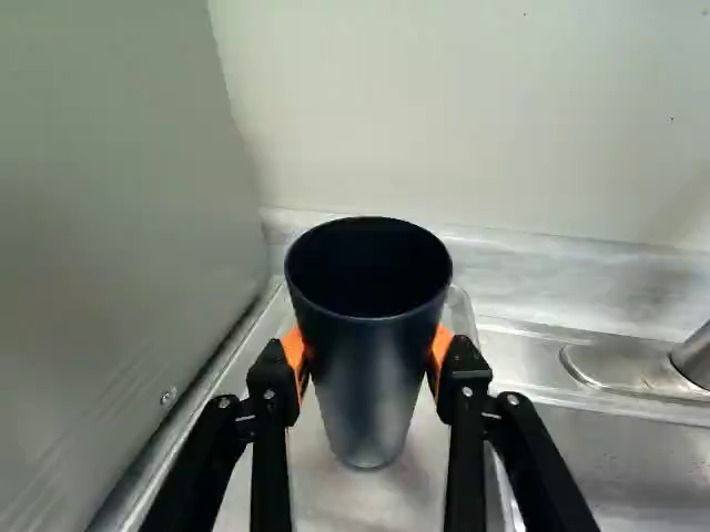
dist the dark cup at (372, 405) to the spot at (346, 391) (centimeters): 1.6
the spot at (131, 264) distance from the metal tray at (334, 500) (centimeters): 21.1
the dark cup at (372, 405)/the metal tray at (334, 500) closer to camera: dark cup
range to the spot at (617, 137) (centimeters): 24.7
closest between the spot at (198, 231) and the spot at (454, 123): spot at (198, 231)
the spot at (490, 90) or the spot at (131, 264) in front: spot at (131, 264)
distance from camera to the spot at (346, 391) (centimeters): 12.5
